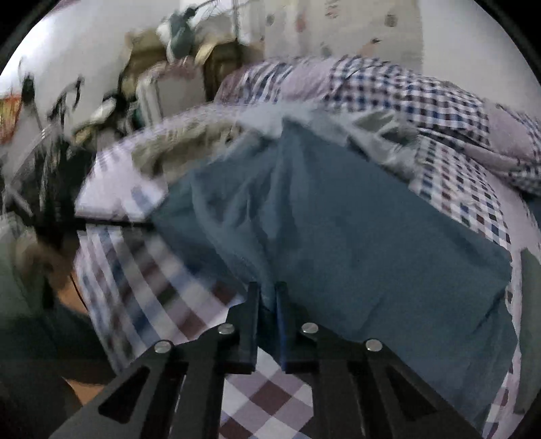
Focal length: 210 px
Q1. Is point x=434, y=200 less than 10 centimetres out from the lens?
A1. No.

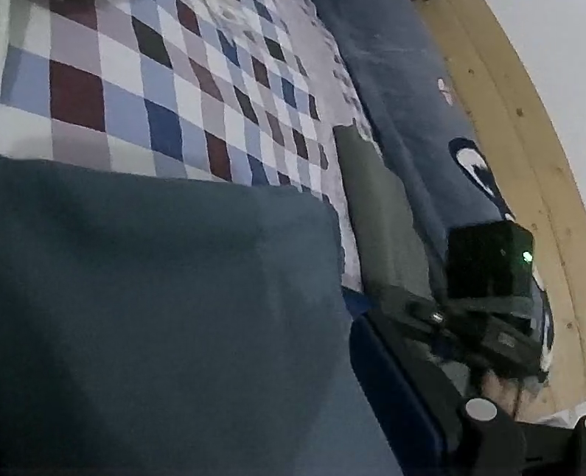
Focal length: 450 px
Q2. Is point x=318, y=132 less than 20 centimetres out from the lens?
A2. No.

